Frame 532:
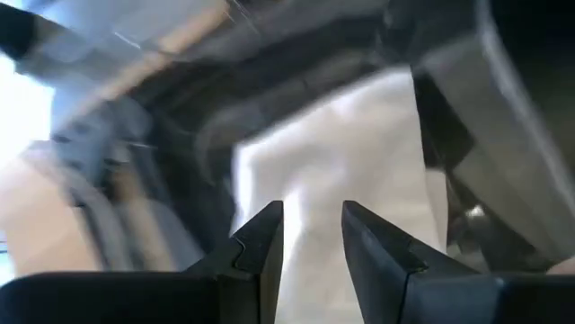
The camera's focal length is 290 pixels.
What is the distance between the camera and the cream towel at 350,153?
It's roughly 0.176 metres from the lens.

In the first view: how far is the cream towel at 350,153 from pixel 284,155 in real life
0.041 metres or so.

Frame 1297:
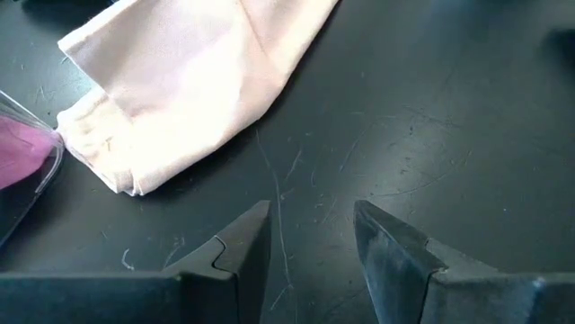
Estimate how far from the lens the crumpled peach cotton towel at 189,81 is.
That's 0.196 metres.

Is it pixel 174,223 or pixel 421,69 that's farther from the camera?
Pixel 421,69 sits farther back.

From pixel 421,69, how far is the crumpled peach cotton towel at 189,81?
~0.172 metres

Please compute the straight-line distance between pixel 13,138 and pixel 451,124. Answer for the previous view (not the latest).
Looks like 0.368 metres.

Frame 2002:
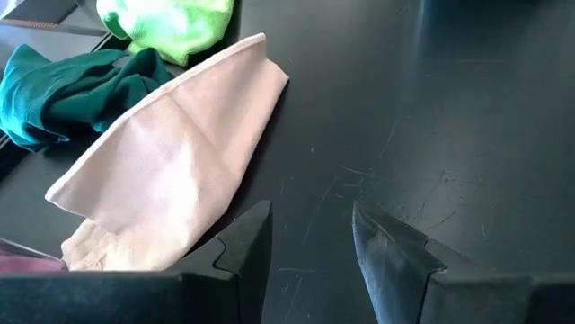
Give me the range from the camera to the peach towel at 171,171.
Estimated at 0.221 metres.

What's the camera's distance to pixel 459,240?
0.175 metres.

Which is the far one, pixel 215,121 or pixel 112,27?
That's pixel 112,27.

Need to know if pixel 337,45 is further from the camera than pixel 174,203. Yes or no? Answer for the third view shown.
yes

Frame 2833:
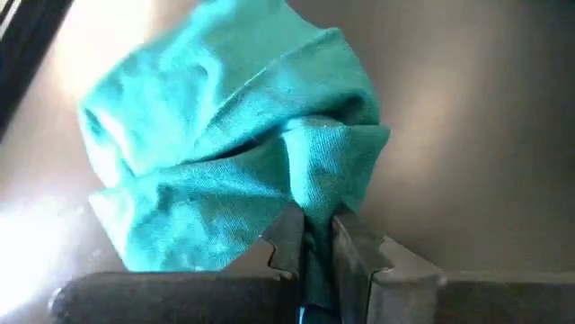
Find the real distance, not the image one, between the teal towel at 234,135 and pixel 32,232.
Approximately 0.193 metres.

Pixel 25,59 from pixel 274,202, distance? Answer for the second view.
About 0.267 metres.

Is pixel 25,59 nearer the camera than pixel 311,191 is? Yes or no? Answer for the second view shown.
no

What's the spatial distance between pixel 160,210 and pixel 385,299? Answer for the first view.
They're about 0.195 metres apart.

